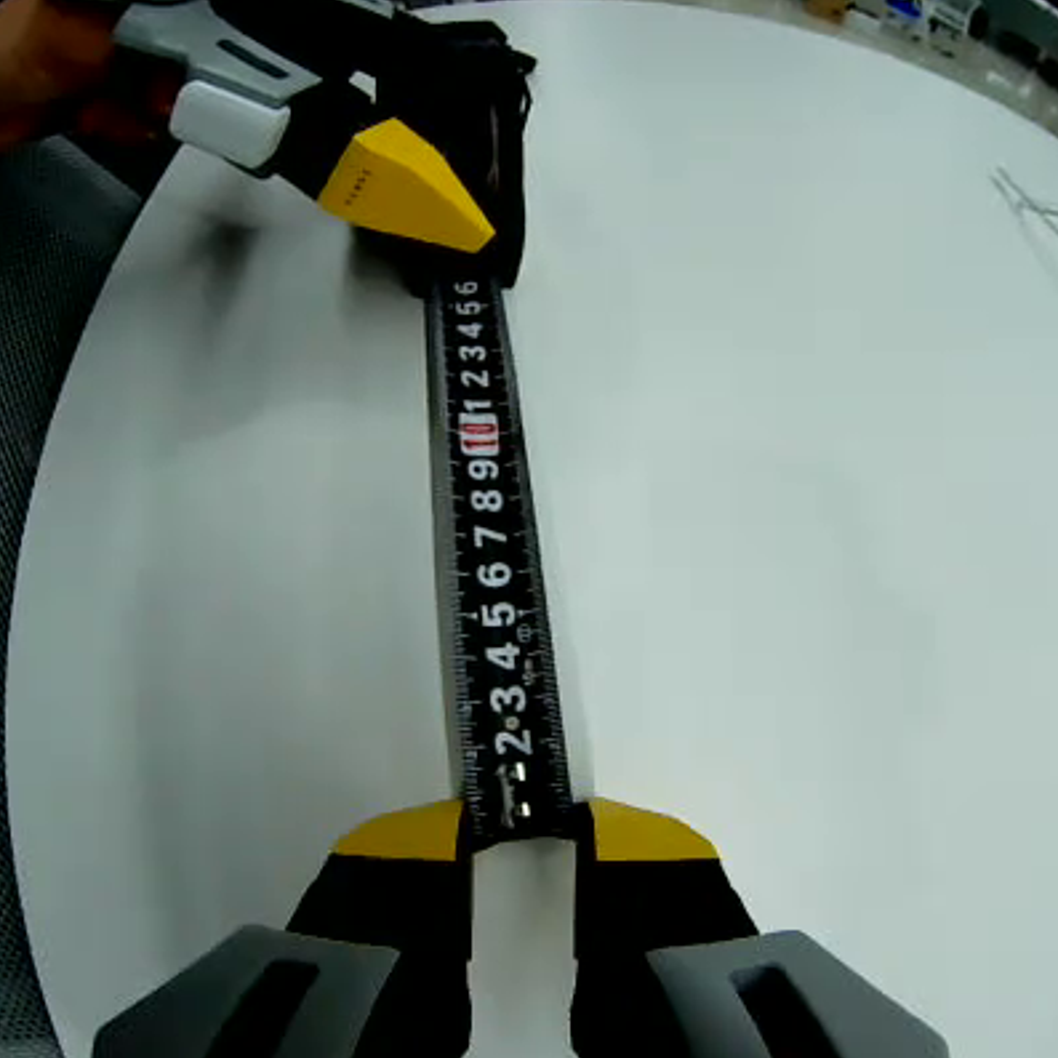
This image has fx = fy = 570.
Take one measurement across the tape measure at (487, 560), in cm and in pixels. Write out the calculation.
Physical size ~ 2.3 cm
Opposite edges: (440, 566), (540, 554)
Apparent size = sqrt((540 - 440)**2 + (566 - 554)**2) = 101 px
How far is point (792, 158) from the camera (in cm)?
21.7
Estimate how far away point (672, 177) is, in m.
0.206
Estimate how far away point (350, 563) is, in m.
0.149
